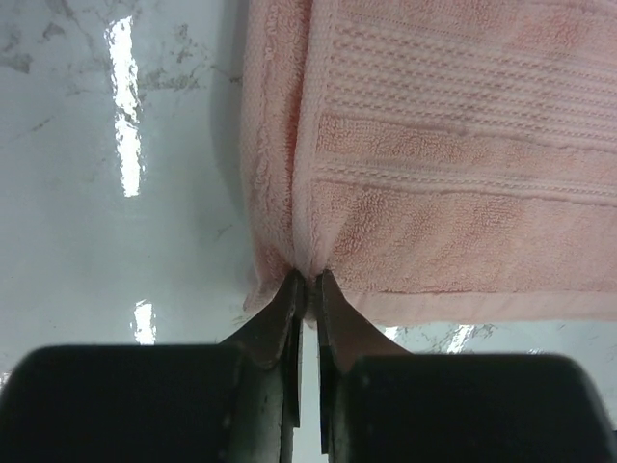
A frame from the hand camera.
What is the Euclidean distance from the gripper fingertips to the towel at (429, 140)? About 0.069 meters from the towel.
